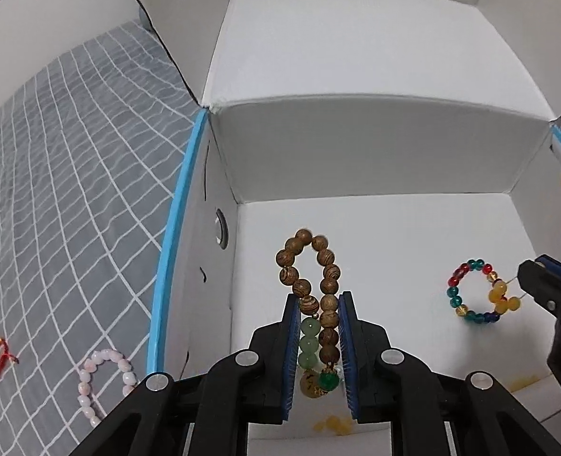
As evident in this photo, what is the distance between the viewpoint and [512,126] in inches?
7.68

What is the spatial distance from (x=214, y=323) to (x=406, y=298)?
0.16 metres

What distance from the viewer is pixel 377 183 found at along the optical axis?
0.27m

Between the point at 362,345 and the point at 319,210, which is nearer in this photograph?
the point at 362,345

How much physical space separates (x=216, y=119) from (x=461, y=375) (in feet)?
0.93

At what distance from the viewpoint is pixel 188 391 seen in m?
0.07

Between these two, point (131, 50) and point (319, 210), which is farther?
point (131, 50)

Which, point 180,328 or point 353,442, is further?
point 353,442

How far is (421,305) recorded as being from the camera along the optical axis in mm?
220

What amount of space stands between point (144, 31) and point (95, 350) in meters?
0.92

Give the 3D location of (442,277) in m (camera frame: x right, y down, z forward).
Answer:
(0.145, 0.045, 0.231)

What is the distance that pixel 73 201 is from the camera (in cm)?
34.0

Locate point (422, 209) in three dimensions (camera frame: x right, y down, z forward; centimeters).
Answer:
(14.4, -1.9, 27.2)

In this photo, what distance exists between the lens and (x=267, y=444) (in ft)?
0.56

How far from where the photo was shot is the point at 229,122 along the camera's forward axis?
0.21m

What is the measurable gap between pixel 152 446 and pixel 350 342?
6.5 cm

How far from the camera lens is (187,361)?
13.8cm

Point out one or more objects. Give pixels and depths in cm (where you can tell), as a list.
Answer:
- grey checked bed (59, 208)
- brown wooden bead bracelet (306, 269)
- open white box (367, 151): 23.7 cm
- pink bead bracelet (104, 378)
